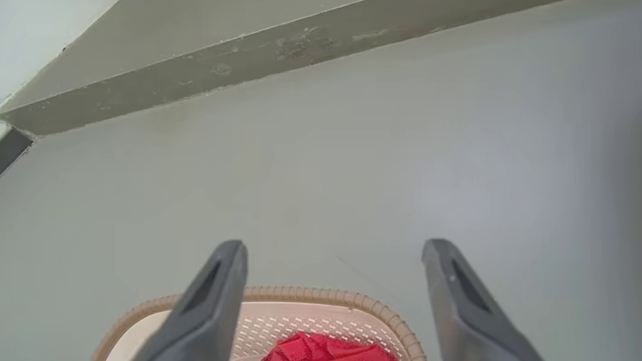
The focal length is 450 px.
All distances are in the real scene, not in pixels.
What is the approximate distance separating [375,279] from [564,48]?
0.327 metres

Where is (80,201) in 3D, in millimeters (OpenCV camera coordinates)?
(-378, 34, 694)

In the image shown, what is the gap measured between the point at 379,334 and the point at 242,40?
438mm

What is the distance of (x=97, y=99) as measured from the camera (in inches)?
28.83

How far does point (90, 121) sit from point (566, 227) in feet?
2.448

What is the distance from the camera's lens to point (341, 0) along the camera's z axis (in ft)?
1.862

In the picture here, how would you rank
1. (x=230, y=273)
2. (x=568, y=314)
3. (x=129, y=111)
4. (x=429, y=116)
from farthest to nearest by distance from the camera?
(x=129, y=111)
(x=429, y=116)
(x=568, y=314)
(x=230, y=273)

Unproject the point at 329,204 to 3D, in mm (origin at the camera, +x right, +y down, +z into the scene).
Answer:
(10, 28, 514)

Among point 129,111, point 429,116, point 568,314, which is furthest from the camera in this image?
point 129,111

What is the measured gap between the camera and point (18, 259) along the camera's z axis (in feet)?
2.244

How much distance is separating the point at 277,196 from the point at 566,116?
12.92 inches

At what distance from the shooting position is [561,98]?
469 mm

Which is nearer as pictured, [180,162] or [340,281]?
[340,281]

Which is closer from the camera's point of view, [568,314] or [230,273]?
[230,273]

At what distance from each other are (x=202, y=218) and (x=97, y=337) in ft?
0.656

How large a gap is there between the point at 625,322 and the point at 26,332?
2.338 ft

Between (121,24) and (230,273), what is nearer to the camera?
(230,273)

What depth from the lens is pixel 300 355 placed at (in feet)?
1.223

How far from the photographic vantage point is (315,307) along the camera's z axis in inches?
13.44

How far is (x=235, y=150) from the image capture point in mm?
616

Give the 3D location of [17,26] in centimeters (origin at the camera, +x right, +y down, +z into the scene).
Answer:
(-49.6, -25.3, 73.4)

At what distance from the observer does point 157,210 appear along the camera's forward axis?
618 mm

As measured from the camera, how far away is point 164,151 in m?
0.673
